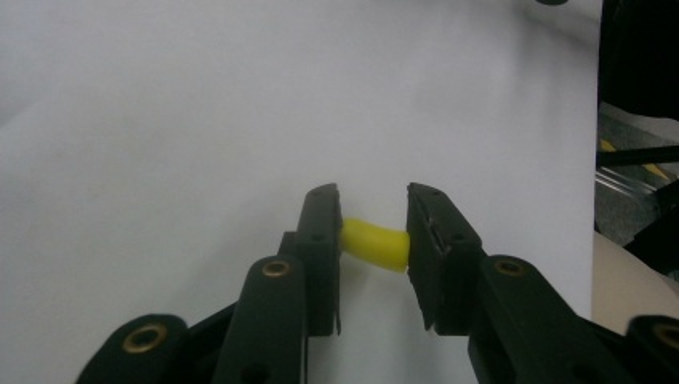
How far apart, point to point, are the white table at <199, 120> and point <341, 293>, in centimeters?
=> 8.9
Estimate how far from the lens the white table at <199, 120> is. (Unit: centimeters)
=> 14.2
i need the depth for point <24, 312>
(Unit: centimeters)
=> 9.6
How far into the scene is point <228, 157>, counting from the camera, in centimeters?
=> 13.6
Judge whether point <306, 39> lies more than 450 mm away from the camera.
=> No.
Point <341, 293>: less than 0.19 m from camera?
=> Yes.
